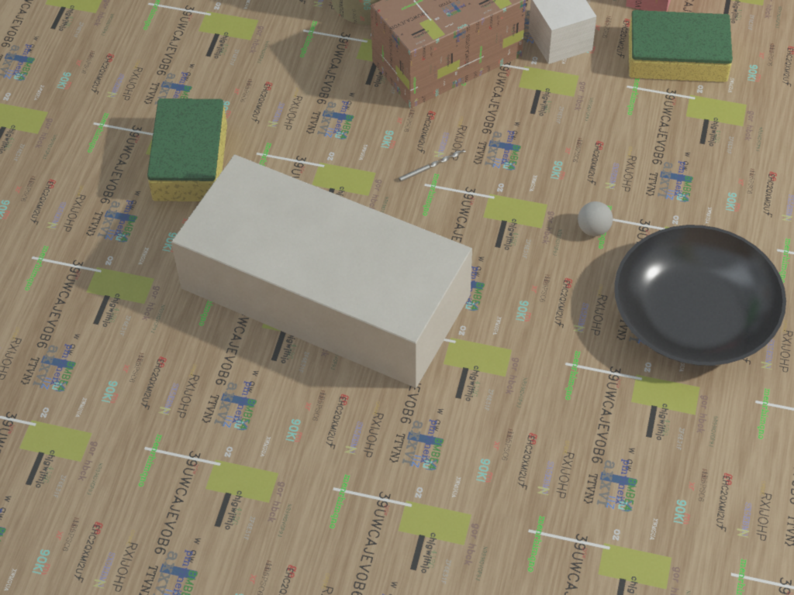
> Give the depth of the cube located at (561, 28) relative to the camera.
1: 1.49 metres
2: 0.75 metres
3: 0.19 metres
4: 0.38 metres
1
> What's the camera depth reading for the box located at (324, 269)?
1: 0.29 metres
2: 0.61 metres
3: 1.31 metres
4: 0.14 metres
3
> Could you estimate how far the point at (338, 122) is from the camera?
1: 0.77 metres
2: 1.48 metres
2
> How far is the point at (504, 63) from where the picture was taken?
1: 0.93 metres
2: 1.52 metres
2
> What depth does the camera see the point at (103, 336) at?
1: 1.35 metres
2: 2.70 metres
1
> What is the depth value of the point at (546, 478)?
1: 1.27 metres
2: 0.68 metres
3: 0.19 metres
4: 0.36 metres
1
